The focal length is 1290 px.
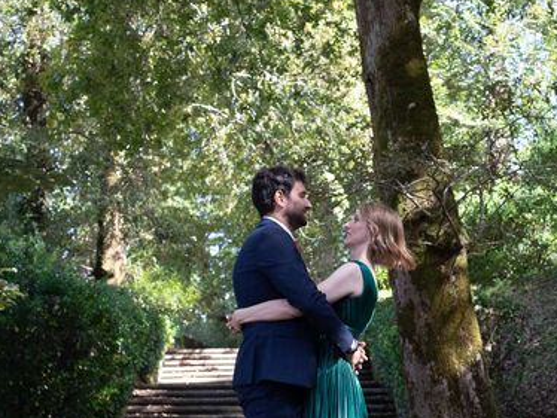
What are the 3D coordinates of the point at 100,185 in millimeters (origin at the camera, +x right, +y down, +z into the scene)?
(-3708, -496, 27152)

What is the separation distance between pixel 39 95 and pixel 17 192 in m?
16.2

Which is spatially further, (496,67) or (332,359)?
(496,67)

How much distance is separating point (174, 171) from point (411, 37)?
47.0ft

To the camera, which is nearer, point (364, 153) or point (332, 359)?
point (332, 359)

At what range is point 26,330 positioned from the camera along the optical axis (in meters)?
19.5

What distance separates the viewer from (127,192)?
27663 mm

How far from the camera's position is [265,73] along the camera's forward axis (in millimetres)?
21221

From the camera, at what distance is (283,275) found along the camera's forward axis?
6121 millimetres

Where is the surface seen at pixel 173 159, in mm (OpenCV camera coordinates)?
(-2239, -1049, 27743)

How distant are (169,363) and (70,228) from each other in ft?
13.0

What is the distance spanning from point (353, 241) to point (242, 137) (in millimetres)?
18420

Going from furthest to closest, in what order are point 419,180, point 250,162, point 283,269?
point 250,162 > point 419,180 > point 283,269

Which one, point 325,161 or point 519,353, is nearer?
point 325,161

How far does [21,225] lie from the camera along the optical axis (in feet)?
89.7

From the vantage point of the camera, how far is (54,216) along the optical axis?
29.9 m

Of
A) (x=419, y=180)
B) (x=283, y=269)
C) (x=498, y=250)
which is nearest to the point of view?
(x=283, y=269)

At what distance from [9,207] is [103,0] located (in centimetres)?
944

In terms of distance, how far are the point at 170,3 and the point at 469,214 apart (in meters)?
5.41

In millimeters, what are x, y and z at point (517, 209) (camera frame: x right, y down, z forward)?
(3007, 0, 16180)

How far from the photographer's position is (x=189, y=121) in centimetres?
2433

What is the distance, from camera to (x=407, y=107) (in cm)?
1467

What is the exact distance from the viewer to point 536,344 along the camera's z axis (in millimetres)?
24925
